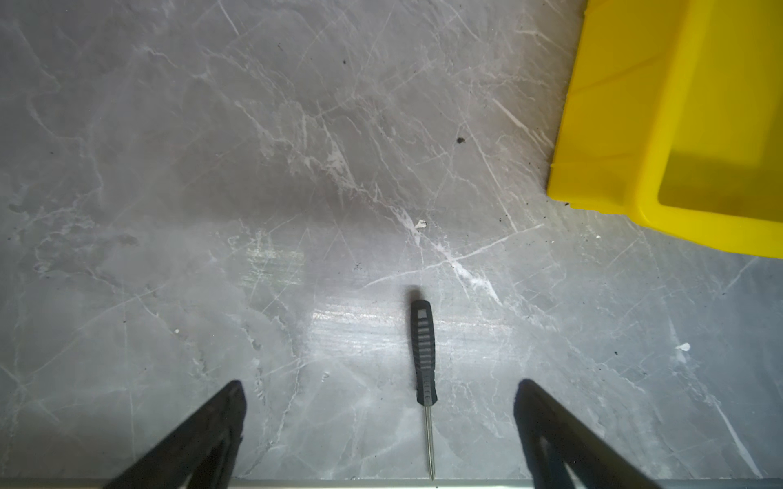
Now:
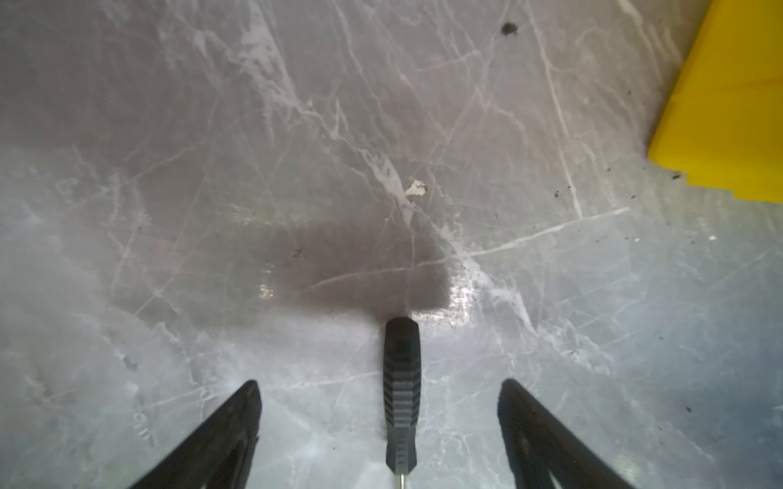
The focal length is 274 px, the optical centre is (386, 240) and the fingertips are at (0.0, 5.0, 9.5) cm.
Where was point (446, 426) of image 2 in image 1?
[454, 376]
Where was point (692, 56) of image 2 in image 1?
[558, 142]
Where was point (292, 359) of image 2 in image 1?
[353, 334]
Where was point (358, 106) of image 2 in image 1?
[386, 184]
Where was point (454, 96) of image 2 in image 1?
[436, 174]
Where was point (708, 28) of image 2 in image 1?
[560, 131]
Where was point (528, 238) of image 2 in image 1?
[488, 247]
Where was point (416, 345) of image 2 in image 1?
[430, 315]
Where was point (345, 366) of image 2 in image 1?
[386, 337]
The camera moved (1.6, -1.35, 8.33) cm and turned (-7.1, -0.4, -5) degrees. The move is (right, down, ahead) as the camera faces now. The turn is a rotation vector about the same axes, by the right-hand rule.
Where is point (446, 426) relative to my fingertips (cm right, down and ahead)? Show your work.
Match in image 1: (454, 376)
Lens distortion: small
With the camera's turn undone = (454, 376) rotated by (7.1, 0.4, 5) degrees = (442, 341)
Parallax in y = 341 - 426 = -85 px
Pixels from centre = 341 - 240 = 101 px
Depth = (focal length × move down - pixels from centre × move ahead) / parallax = (274 × (-1.35) - 101 × 8.33) / (-85) = (-369.9 - 841.33) / (-85) = -1211.23 / (-85) = 14.2 cm
Right of the camera ≈ 3.1 cm
Down from the camera ≈ 9.0 cm
From the fingertips = (right, down, depth) - fingertips = (3.1, 9.0, 14.2) - (0.0, 5.0, 9.5) = (3.1, 4.0, 4.7) cm
Would closing now pinch that exact spot? no
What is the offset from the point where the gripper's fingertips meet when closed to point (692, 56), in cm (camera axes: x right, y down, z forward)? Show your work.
Match in image 1: (558, 142)
Lens distortion: small
With the camera's turn undone = (558, 142) rotated by (7.1, 0.4, 5) degrees = (579, 118)
Parallax in x = 579 - 692 = -113 px
Pixels from centre = 579 - 386 = 193 px
Depth = (focal length × move right - pixels from centre × move ahead) / parallax = (274 × 1.6 - 193 × 8.33) / (-113) = (438.4 - 1607.69) / (-113) = -1169.29 / (-113) = 10.3 cm
Right of the camera ≈ 11.6 cm
Down from the camera ≈ -6.5 cm
From the fingertips = (right, down, depth) - fingertips = (11.6, -6.5, 10.3) - (0.0, 5.0, 9.5) = (11.6, -11.5, 0.8) cm
Would closing now pinch that exact spot? no
